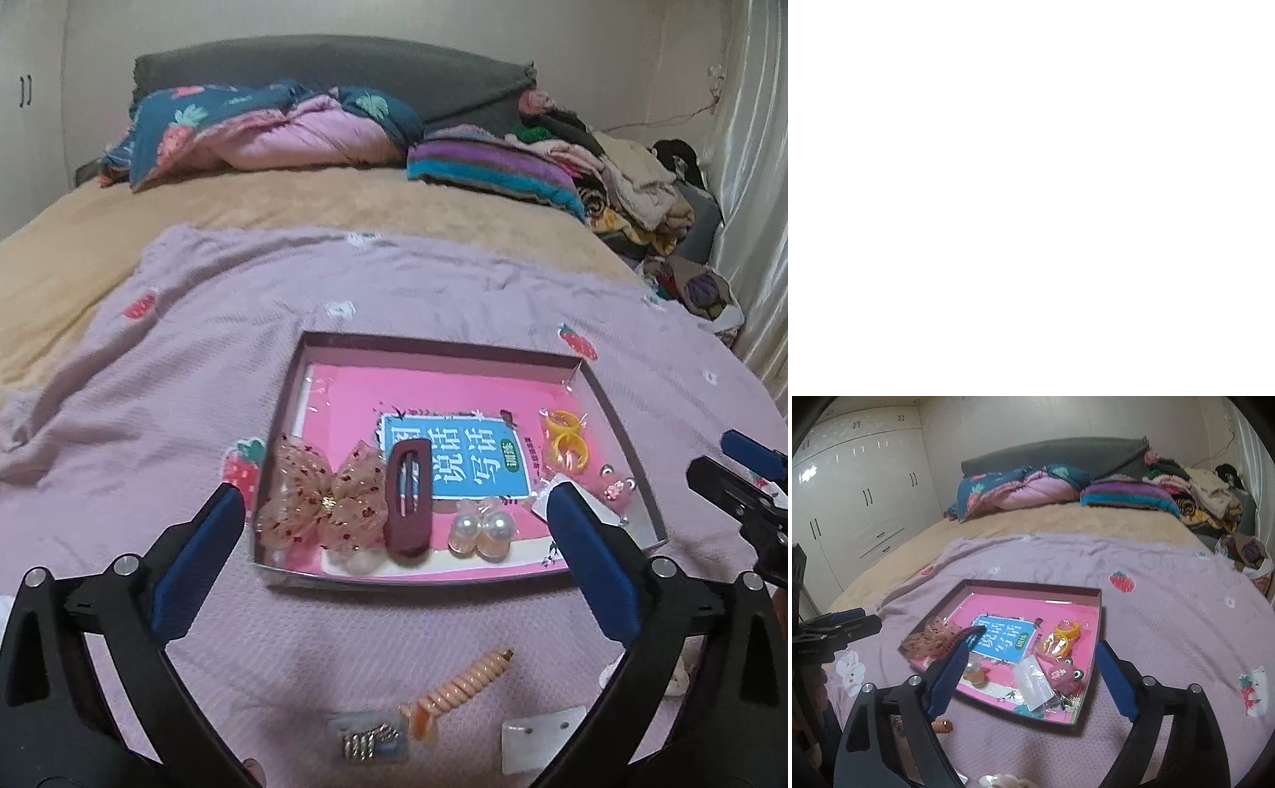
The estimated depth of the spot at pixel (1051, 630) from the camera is 30 cm.
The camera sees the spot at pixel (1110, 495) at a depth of 89 cm.
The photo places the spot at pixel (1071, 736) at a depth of 16 cm.
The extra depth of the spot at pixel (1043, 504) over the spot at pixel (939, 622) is 84 cm.
